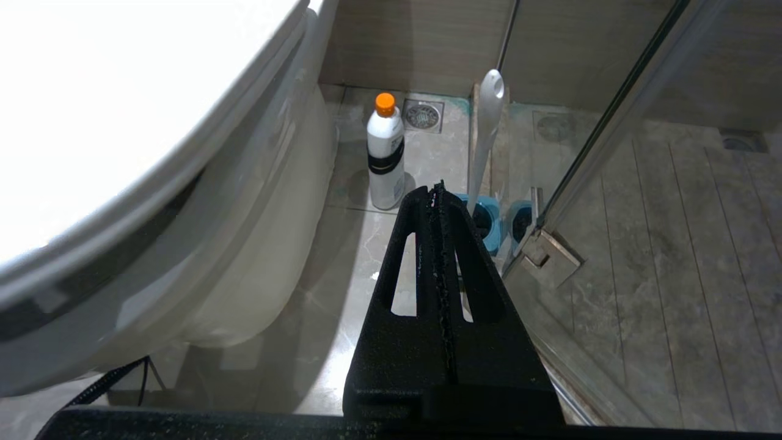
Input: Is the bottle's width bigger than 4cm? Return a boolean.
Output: True
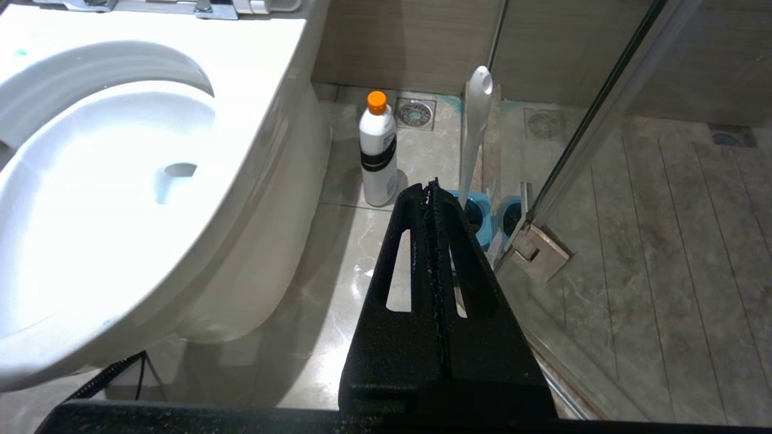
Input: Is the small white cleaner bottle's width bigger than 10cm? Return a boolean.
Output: False
